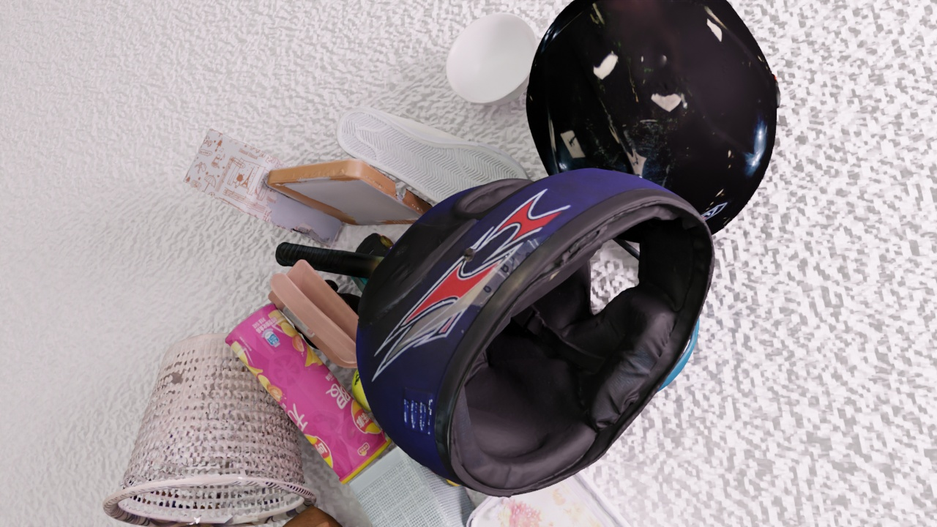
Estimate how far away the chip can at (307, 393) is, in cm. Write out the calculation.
Edge pixels: (247, 316), (369, 464)
Physical size parallel to the image plane ≈ 21.7 cm
Size in the image = √((369 − 247)² + (464 − 316)²) = 192 px
Focal length ≈ 670 px
Distance from the camera = focal length × physical size / size in the image = 670 × 21.7 / 192 = 75.7 cm
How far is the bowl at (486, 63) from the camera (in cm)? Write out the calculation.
Edge pixels: (446, 58), (533, 58)
Physical size parallel to the image plane ≈ 10.7 cm
Size in the image = 533 − 446 = 87 px
Distance from the camera = focal length × physical size / size in the image = 670 × 10.7 / 87 = 82.4 cm
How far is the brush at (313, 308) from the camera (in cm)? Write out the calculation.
Edge pixels: (271, 276), (357, 365)
Physical size parallel to the image plane ≈ 14.2 cm
Size in the image = √((357 − 271)² + (365 − 276)²) = 124 px
Distance from the camera = focal length × physical size / size in the image = 670 × 14.2 / 124 = 76.7 cm
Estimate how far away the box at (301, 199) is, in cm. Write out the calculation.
Edge pixels: (203, 138), (414, 221)
Physical size parallel to the image plane ≈ 28.2 cm
Size in the image = √((414 − 203)² + (221 − 138)²) = 227 px
Distance from the camera = focal length × physical size / size in the image = 670 × 28.2 / 227 = 83.2 cm
